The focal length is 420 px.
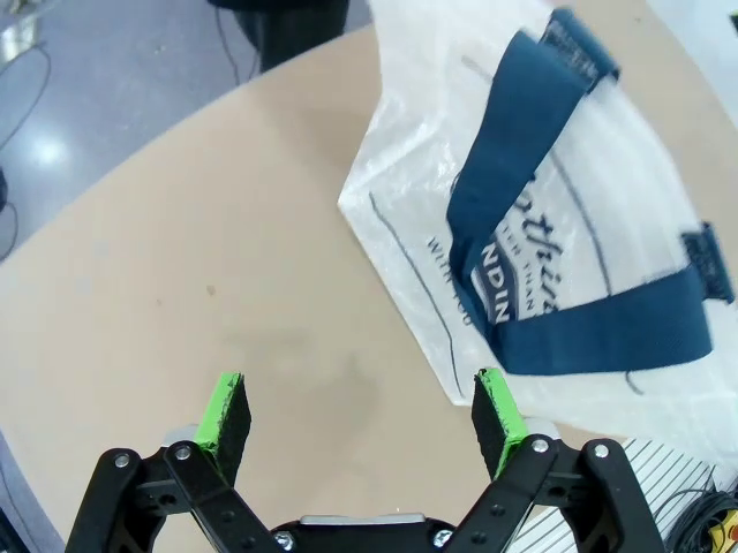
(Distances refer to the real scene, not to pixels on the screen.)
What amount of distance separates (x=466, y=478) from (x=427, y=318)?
6.98 inches

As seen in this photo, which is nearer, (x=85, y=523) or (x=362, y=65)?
(x=85, y=523)

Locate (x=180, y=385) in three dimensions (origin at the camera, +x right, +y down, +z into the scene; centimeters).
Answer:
(-19.3, 10.6, 39.2)

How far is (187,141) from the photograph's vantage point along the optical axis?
0.420m

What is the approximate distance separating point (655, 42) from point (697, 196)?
0.888 feet

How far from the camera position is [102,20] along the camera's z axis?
1.369 meters

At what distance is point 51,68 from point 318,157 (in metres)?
1.878

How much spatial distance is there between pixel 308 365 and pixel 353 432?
8.1 centimetres

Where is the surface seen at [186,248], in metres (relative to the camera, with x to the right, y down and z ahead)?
(-0.190, -0.035, 0.407)

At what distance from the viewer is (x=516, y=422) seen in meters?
0.109

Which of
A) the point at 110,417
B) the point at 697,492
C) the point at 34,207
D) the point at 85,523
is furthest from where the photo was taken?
the point at 34,207

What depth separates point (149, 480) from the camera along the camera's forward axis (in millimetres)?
88

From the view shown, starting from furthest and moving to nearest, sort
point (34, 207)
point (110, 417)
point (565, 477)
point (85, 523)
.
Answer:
1. point (34, 207)
2. point (110, 417)
3. point (565, 477)
4. point (85, 523)

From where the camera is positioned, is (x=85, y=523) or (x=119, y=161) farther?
(x=119, y=161)

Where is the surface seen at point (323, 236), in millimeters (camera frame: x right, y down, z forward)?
(-45, -46, 417)

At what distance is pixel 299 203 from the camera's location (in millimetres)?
419

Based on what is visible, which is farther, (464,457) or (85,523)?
(464,457)

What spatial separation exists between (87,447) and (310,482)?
26.4cm

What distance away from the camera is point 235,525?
7.3cm

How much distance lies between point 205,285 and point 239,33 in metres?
1.436

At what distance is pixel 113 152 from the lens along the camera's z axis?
4.300ft

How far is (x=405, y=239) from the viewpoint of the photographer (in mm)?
413

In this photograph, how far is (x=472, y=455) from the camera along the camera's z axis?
0.403 metres
